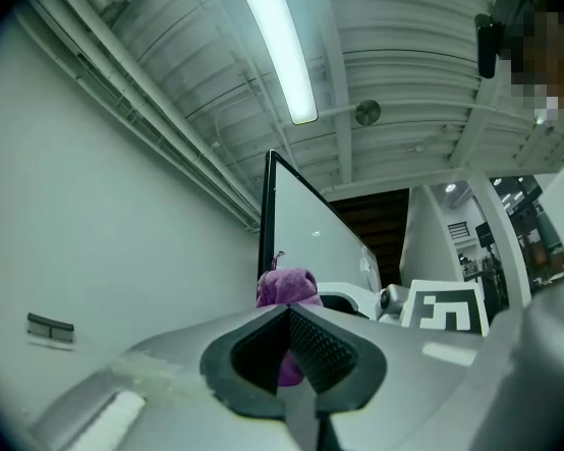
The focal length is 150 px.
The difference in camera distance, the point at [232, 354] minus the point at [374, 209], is -7 feet.
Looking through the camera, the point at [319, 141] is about 5 feet away.
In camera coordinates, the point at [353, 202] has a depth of 7 feet.
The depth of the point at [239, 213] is 7 feet.
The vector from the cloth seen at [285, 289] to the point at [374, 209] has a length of 8 feet.
